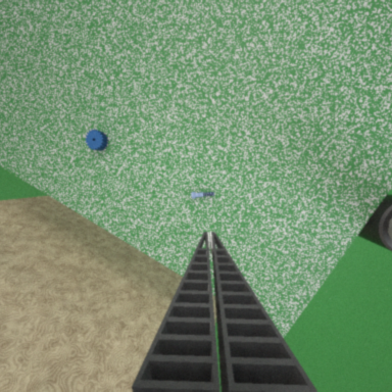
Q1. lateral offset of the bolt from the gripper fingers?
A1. 0.5 cm left

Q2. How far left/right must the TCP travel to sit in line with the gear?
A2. 20.3 cm left

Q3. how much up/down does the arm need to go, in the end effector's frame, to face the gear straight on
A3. 4.0 cm up

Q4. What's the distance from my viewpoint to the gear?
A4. 34.9 cm

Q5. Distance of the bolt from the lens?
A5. 33.2 cm

